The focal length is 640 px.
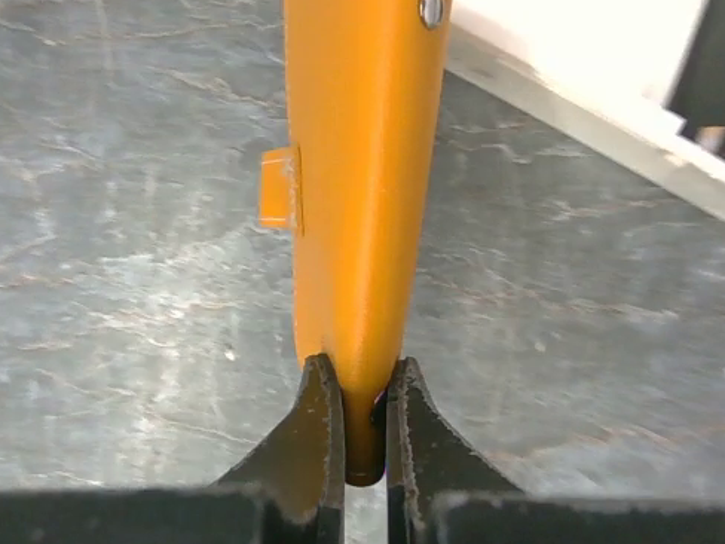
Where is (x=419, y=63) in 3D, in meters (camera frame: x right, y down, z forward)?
(0.010, -0.036, 0.112)

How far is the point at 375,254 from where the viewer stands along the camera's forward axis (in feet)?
0.389

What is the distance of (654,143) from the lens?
173mm

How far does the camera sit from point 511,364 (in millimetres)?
240

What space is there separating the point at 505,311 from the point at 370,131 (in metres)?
0.140

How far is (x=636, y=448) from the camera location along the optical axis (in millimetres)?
237

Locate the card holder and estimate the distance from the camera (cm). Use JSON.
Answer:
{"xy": [367, 162], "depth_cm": 11.7}

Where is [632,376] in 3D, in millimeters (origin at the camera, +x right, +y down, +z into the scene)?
(101, 39, 236)

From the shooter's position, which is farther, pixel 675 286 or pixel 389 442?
pixel 675 286

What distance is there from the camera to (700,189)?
0.203 metres

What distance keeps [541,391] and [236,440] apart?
0.119 metres

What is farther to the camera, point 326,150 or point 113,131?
point 113,131

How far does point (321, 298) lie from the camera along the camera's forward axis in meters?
0.141

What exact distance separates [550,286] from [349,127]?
0.139 meters

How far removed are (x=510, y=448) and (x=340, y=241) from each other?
15.0 centimetres

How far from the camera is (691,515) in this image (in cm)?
3.3

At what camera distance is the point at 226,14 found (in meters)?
0.242

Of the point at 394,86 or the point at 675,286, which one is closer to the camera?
the point at 394,86
